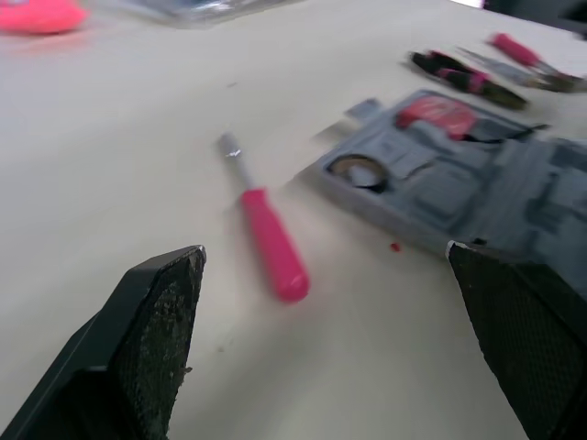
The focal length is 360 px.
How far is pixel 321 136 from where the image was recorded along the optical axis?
0.292 metres

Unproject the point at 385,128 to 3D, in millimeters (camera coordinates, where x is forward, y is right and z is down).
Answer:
(300, 74, -77)

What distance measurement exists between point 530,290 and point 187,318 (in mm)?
74

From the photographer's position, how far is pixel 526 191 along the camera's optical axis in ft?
0.841

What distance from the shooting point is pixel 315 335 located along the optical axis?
0.560ft

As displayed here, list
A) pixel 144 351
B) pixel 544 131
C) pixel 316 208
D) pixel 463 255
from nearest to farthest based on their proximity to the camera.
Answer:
pixel 144 351
pixel 463 255
pixel 316 208
pixel 544 131

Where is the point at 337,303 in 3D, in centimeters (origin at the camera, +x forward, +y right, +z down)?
(18.4, 2.1, 4.1)

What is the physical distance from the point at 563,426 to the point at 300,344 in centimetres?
11.6

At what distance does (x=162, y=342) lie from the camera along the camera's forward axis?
0.232ft

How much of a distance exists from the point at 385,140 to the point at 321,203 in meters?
0.091

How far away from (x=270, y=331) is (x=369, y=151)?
15.8cm

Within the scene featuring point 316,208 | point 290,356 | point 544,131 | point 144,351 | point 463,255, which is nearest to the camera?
point 144,351

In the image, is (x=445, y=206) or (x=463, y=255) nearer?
(x=463, y=255)

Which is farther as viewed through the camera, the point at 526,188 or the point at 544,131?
the point at 544,131

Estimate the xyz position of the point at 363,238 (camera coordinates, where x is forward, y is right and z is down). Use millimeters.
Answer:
(217, 40, 9)

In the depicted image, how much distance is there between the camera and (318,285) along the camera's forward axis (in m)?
0.190

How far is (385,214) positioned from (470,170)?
9.5 centimetres

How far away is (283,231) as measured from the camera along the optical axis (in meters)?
0.198

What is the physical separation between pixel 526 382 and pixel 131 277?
0.261 feet

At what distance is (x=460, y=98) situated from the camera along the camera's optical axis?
39.8 centimetres

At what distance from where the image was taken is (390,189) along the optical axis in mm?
241

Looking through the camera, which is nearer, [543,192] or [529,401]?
[529,401]

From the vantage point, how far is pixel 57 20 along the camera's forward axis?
1.404 ft
